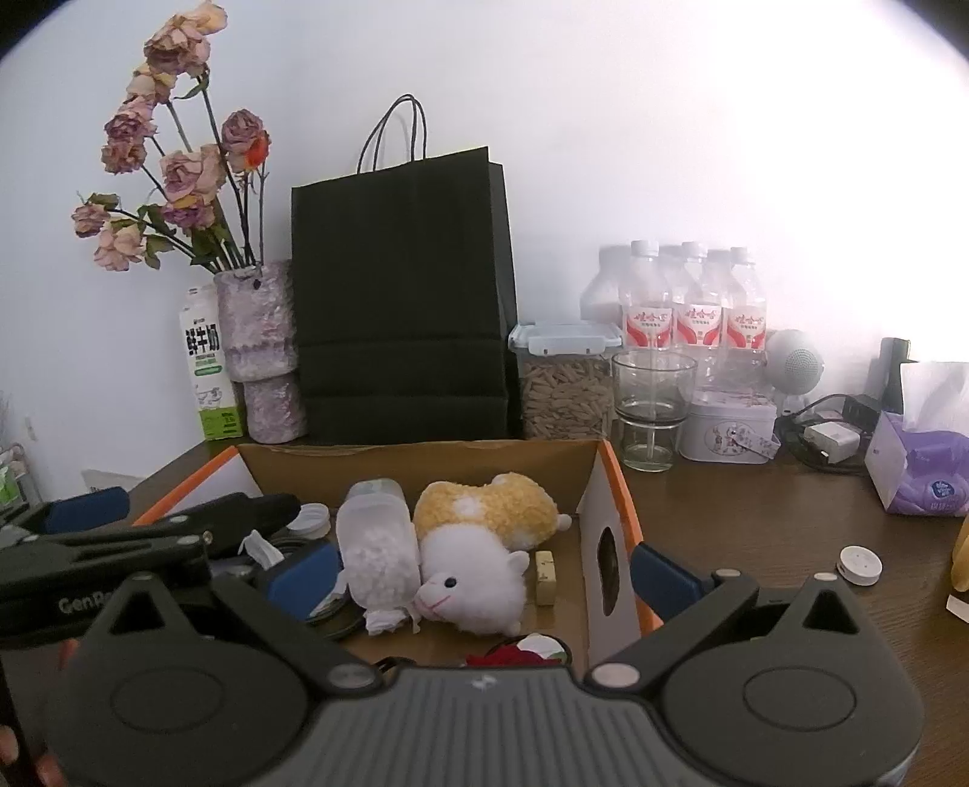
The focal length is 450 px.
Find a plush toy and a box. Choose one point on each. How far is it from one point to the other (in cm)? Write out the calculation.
Plush toy: pixel (513, 507), depth ≈ 30.0 cm
Box: pixel (597, 613), depth ≈ 24.4 cm
Difference across the image ≈ 7.3 cm
Depth difference = 30.0 - 24.4 = 5.6 cm
Total distance = sqrt(difference across the image^2 + depth difference^2) = sqrt(7.3^2 + 5.6^2) = 9.2 cm
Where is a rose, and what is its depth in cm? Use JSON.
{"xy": [119, 247], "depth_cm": 38.6}
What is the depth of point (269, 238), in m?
0.568
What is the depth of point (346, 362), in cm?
50.4
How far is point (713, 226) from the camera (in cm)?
46.3
